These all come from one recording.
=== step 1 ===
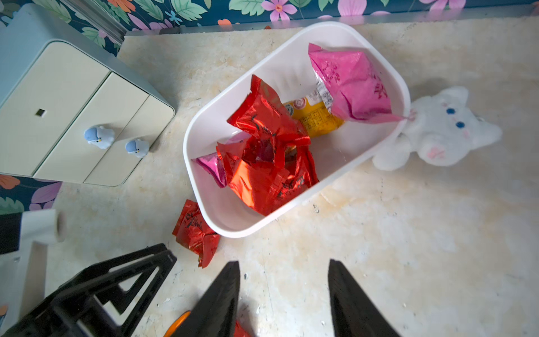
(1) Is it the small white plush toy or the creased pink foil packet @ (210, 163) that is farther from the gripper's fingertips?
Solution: The small white plush toy.
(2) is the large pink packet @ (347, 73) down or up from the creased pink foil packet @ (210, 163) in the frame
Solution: Up.
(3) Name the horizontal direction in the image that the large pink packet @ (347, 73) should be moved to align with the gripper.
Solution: Left.
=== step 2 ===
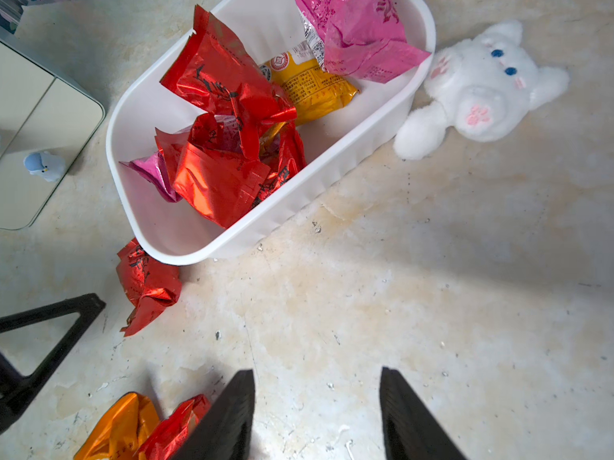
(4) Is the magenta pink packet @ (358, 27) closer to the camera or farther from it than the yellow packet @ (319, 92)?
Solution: Closer.
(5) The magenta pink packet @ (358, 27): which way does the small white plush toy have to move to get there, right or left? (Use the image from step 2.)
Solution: Left.
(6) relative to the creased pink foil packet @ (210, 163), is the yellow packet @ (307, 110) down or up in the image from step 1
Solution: Up.
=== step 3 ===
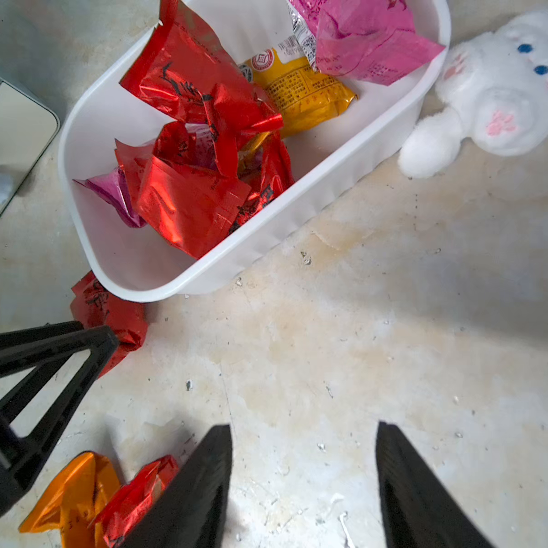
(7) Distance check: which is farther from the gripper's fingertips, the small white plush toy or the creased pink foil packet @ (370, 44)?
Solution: The small white plush toy.
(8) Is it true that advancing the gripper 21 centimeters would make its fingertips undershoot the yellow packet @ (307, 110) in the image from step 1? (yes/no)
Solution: No.
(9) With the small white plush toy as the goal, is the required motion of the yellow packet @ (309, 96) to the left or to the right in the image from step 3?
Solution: Right.
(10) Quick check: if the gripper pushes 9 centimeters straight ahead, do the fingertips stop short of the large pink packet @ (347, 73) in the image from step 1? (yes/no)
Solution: Yes.
